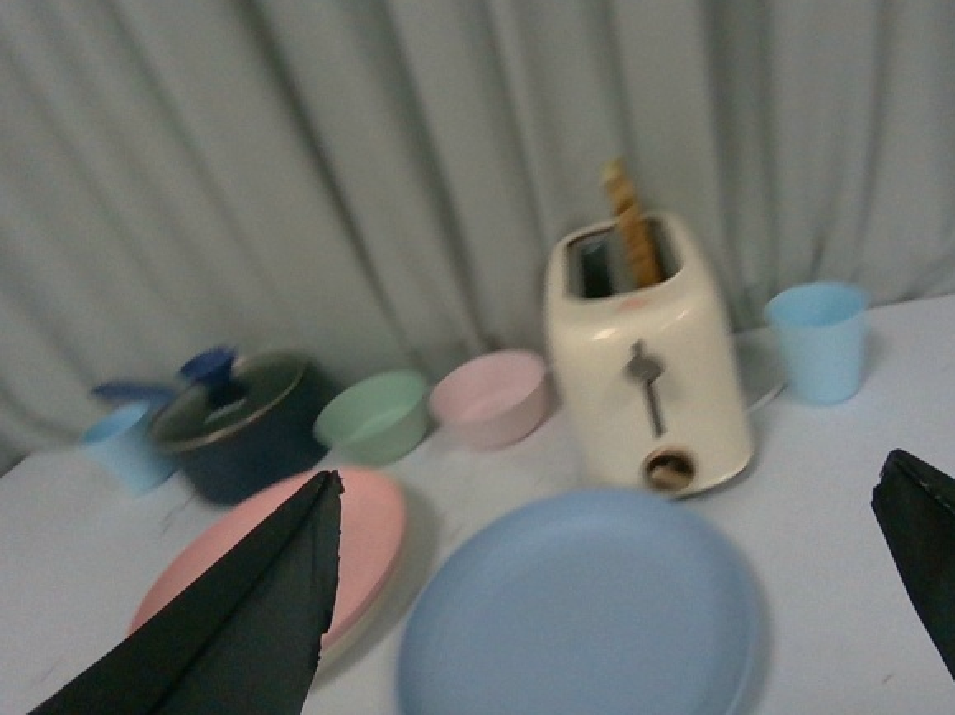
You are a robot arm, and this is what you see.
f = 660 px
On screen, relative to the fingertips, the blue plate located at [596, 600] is lower.
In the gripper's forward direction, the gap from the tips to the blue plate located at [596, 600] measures 21 cm.
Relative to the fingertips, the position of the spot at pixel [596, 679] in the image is lower.
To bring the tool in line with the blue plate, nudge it right.
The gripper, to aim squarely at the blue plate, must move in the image down.
